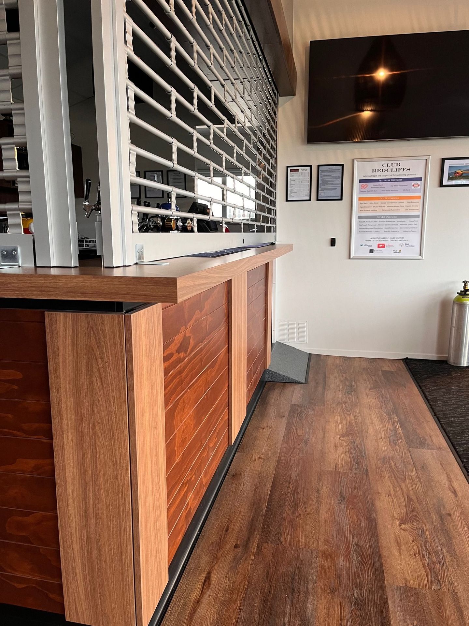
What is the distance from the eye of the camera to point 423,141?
4297mm

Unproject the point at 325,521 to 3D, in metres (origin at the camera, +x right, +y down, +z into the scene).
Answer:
(0.39, 0.90, 2.02)

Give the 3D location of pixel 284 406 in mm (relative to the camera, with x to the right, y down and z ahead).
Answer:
(361, 672, 3377)

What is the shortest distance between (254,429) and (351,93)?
10.4 ft

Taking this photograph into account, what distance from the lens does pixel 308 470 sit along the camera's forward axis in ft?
8.07

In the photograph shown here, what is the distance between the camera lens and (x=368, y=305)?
466cm

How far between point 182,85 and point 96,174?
1.20 metres

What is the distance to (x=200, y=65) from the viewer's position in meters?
3.65

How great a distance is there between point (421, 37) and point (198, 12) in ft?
9.96

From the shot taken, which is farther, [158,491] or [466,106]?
[466,106]

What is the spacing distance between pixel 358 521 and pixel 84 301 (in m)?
1.57

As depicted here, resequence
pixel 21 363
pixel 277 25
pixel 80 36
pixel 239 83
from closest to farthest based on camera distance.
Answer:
1. pixel 21 363
2. pixel 80 36
3. pixel 277 25
4. pixel 239 83

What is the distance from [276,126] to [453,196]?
179cm

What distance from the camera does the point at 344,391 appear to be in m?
3.68

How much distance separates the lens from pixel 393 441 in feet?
9.22

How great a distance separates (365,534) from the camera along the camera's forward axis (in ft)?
6.35

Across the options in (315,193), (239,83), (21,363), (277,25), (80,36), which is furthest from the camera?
(315,193)

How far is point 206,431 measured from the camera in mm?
1993

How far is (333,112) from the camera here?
14.2 ft

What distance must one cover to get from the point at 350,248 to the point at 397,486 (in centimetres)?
274

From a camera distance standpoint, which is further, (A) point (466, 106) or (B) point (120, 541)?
(A) point (466, 106)

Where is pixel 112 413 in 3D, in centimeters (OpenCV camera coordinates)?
(-31, 25, 118)
